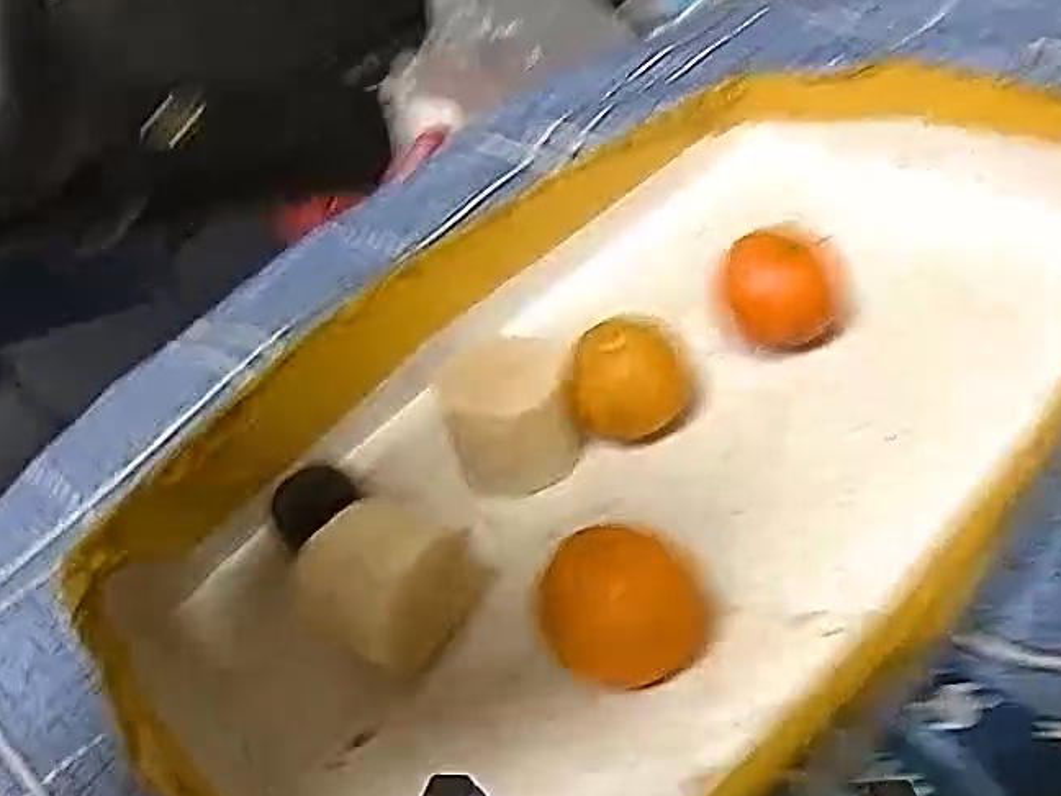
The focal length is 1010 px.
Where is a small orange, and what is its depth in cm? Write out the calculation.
Location: (618, 603)
Edges: (581, 529), (657, 681)
Apparent size = √((657 - 581)² + (681 - 529)²) = 170 px
Physical size ≈ 3.5 cm
Distance = focal length × physical size / apparent size = 1010 × 3.5 / 170 = 20.8 cm
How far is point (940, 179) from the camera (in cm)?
31.3
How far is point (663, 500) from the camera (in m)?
0.25
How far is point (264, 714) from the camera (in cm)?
22.6
